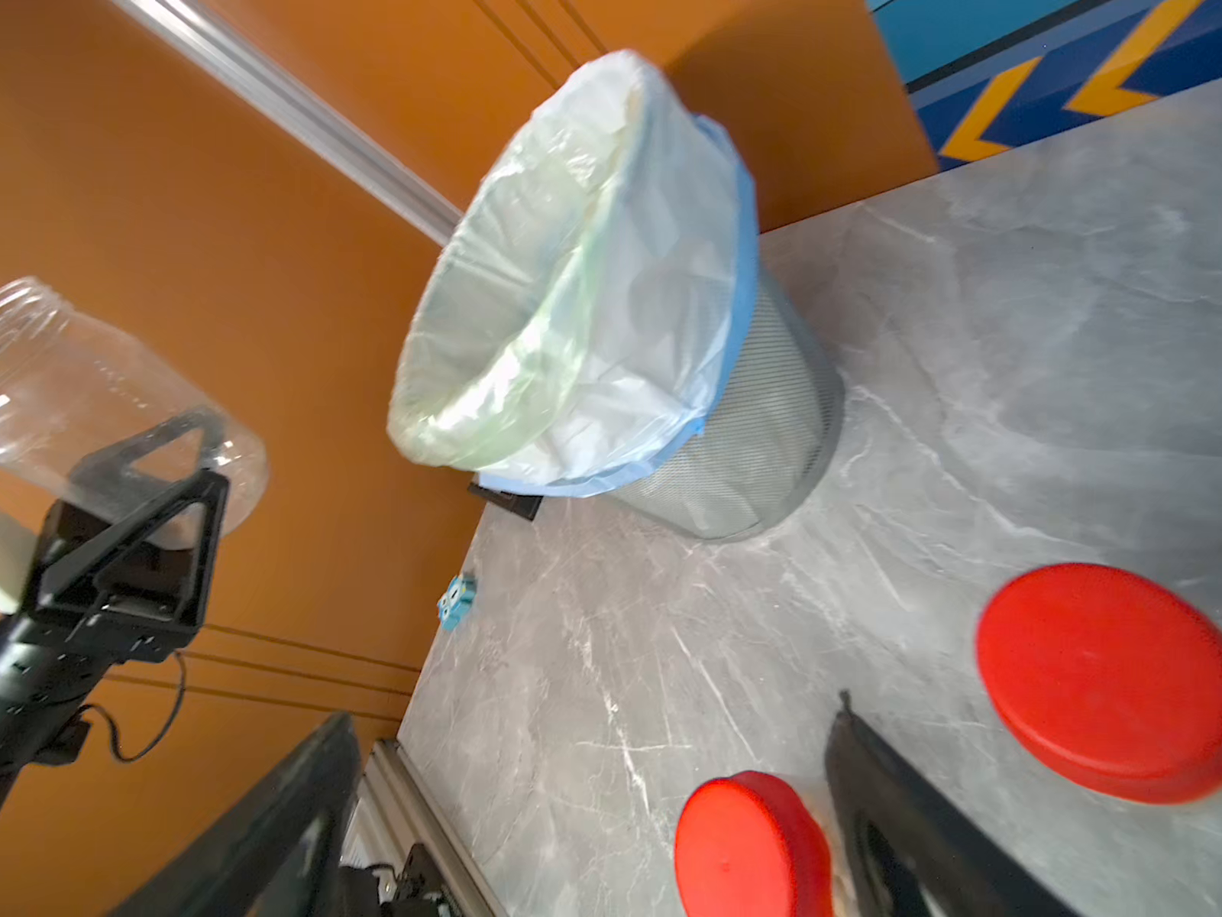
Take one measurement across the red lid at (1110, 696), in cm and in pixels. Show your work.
True size ≈ 6.6 cm
Edge pixels: (1065, 775), (1170, 593)
Apparent size = √((1170 − 1065)² + (775 − 593)²) = 210 px
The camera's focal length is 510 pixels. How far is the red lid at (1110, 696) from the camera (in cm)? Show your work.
Depth = focal length × true size ÷ apparent size = 510 × 6.6 ÷ 210 = 16.0 cm
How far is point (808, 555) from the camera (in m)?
0.402
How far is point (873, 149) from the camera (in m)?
0.472
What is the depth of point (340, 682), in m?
0.741
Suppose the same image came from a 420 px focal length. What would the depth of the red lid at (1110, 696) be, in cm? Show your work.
Depth = focal length × true size ÷ apparent size = 420 × 6.6 ÷ 210 = 13.2 cm
